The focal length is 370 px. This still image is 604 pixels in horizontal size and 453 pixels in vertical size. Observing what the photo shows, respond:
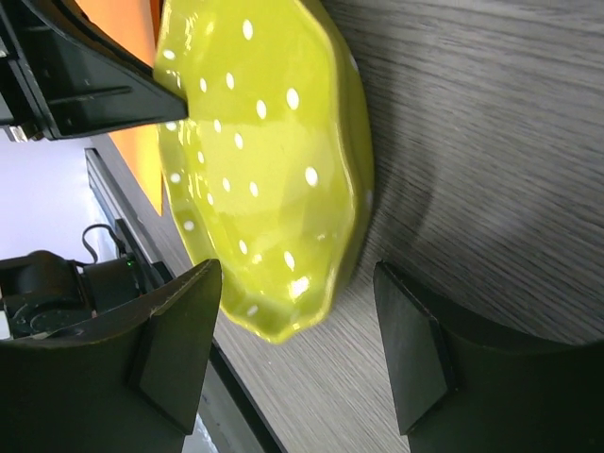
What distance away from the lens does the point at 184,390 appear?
0.106 meters

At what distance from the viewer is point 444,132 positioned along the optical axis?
0.389 ft

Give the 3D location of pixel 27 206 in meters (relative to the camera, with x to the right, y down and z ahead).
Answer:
(-0.484, -0.035, 0.641)

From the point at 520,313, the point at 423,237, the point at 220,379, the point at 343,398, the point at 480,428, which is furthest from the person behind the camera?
the point at 220,379

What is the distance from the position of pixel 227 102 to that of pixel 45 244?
675 millimetres

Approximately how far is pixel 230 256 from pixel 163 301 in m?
0.144

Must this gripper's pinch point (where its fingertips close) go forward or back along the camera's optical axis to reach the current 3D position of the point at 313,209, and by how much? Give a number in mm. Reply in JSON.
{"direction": "forward", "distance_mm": 20}

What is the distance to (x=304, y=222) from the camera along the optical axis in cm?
17.7

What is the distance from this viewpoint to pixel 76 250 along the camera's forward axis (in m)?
0.743

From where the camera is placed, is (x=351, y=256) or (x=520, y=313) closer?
(x=520, y=313)

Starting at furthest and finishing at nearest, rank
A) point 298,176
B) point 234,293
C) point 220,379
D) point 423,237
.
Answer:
point 220,379
point 234,293
point 298,176
point 423,237

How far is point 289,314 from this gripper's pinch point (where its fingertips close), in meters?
0.052

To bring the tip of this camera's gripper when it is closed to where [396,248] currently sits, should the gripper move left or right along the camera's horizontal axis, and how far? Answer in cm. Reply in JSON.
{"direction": "right", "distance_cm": 3.9}

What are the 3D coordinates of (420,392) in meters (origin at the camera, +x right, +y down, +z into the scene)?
(0.030, 0.042, 0.094)

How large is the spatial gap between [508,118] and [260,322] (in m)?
0.157

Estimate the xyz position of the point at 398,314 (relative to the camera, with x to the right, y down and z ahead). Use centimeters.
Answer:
(2.9, 2.7, 11.4)

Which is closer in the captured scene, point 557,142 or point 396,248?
point 557,142

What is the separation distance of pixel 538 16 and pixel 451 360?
0.087 metres

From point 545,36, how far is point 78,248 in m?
0.835

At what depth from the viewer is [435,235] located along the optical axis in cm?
13.0

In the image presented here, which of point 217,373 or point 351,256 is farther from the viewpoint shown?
point 217,373

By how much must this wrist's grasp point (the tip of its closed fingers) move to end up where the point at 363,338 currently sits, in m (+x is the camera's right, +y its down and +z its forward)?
(0.031, 0.034, 0.022)

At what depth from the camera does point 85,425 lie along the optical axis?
6.3 cm

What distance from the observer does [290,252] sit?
192 millimetres

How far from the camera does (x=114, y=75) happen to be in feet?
0.744

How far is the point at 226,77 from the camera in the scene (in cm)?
19.8

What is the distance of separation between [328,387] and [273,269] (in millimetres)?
72
